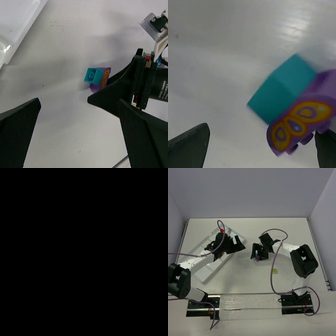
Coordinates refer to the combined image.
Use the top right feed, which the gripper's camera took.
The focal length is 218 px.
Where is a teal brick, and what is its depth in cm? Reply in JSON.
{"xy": [281, 88], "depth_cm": 11.7}
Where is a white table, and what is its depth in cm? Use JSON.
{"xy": [199, 36], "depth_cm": 16.3}
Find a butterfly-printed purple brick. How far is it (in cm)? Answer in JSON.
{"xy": [331, 88], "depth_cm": 11.0}
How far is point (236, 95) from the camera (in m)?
0.175
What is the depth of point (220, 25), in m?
0.148
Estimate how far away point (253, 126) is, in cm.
18.4
